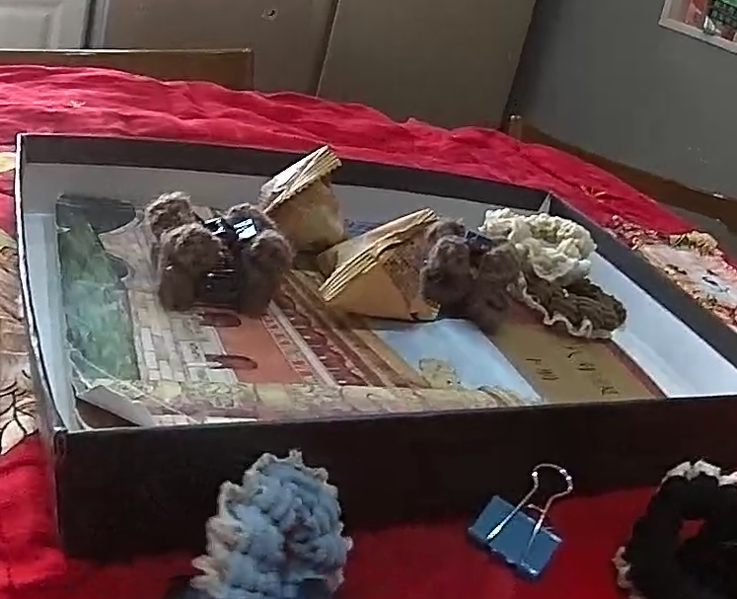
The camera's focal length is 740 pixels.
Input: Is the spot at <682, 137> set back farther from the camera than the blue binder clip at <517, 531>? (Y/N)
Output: Y
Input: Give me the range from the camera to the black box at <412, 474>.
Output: roughly 19.7 cm
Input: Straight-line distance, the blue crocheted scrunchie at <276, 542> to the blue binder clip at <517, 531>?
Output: roughly 10.2 cm
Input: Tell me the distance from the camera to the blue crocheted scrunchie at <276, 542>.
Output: roughly 13.5 cm
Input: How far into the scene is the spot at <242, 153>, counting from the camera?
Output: roughly 36.1 cm
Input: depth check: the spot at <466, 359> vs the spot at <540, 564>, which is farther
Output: the spot at <466, 359>
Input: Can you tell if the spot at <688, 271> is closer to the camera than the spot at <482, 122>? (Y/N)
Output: Y
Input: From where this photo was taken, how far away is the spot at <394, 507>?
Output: roughly 20.0 cm
